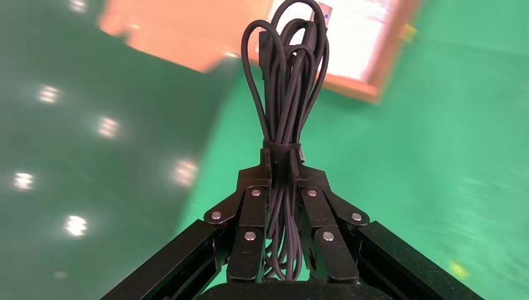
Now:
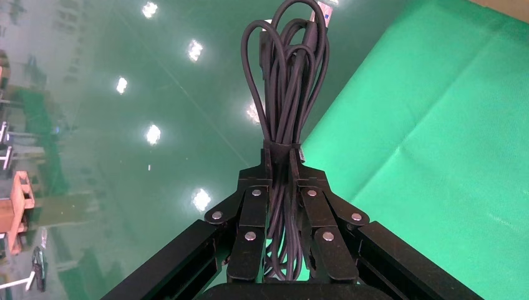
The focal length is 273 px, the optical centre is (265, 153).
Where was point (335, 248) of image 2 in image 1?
on the gripper
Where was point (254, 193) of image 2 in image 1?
on the gripper
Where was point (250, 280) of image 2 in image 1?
on the gripper
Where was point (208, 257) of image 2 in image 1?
on the gripper
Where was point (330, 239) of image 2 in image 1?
on the gripper
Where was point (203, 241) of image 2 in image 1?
on the gripper
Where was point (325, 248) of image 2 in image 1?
on the gripper
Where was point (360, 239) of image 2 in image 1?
on the gripper
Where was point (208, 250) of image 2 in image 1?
on the gripper
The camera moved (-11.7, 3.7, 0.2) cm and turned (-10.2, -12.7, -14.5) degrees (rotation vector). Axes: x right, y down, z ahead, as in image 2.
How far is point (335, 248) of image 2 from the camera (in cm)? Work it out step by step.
In image 1: it moves with the camera, so can't triangulate
Estimated depth ≈ 8.9 cm
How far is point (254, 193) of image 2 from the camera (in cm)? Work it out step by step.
In image 1: it moves with the camera, so can't triangulate
Estimated depth ≈ 12.2 cm
